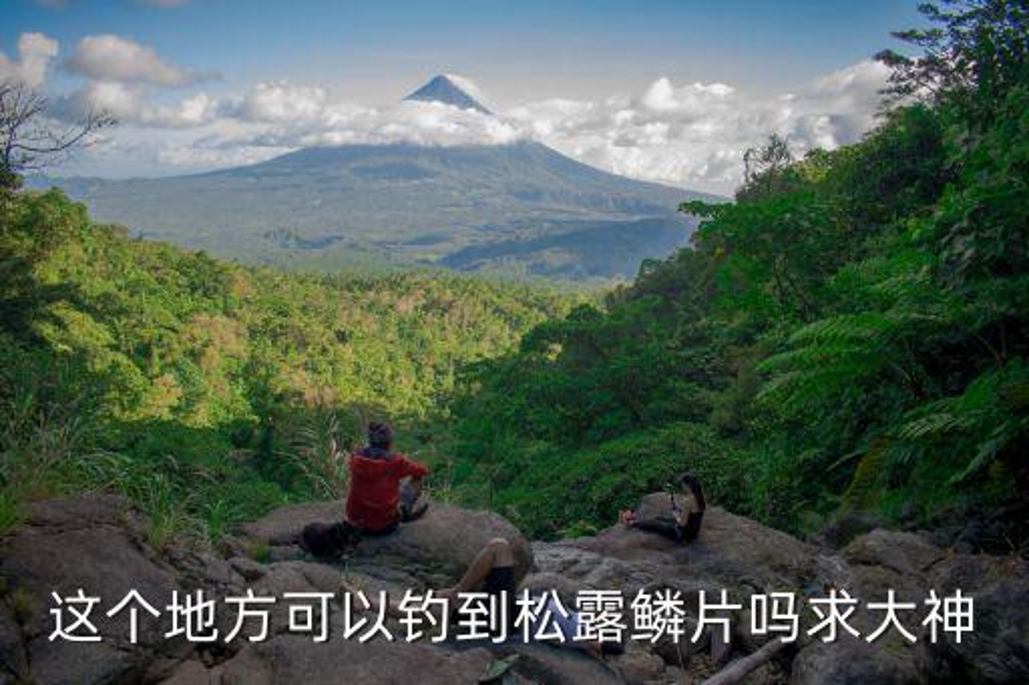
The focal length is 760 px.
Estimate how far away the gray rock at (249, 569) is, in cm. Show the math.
Edge pixels: (233, 556), (259, 579)
Real span ~ 21.5 cm
Span in pixels = sqrt((259 - 233)**2 + (579 - 556)**2) = 35 px
Distance from the camera = focal length * real span / span in pixels = 760 * 21.5 / 35 = 466.9 cm
